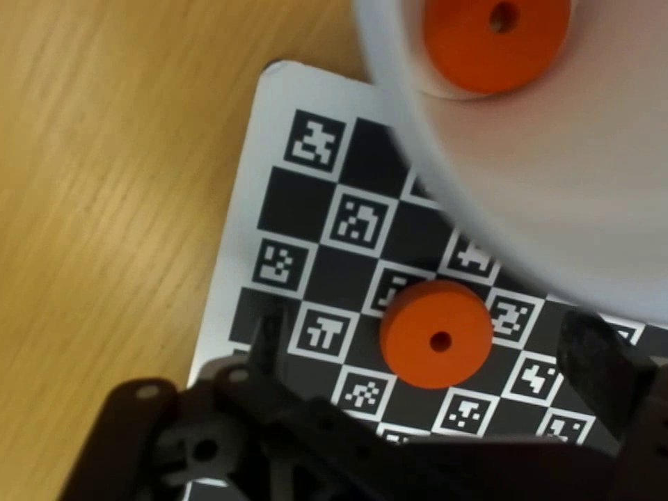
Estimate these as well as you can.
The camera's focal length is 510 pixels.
From the camera, how far is the white cup at [620, 194]? Use a full sentence.
Answer: The range from the camera to the white cup at [620, 194] is 8.8 cm.
How far off is the patterned board at [341, 272] from whoever took this picture? Use a full sentence.
Answer: Relative to the camera, the patterned board at [341, 272] sits at a depth of 16.5 cm.
Which is further into the scene, point [570, 207] or point [423, 203]? Use a full sentence.
Answer: In this photo, of point [570, 207] and point [423, 203], the more distant one is point [423, 203].
From the camera, how far is point [485, 424]? Tell me briefly.
Answer: Looking through the camera, point [485, 424] is about 18.9 cm away.
Calculate the distance from the patterned board at [341, 272] to the white cup at [620, 194]. Use a full sentence.
Answer: The distance of the patterned board at [341, 272] from the white cup at [620, 194] is about 9.1 cm.
Which sits closer to the camera, point [633, 49] or point [125, 360], in this frame? Use a full sentence.
Answer: Measured from the camera, the closer of point [633, 49] and point [125, 360] is point [633, 49].
camera to point [102, 304] distance pls
Tell me briefly.
Answer: Looking through the camera, point [102, 304] is about 17.4 cm away.
Length of the straight line joining point [125, 360] and point [633, 49]? Use a full sentence.
Answer: Taking depth into account, point [125, 360] and point [633, 49] are 17.9 cm apart.
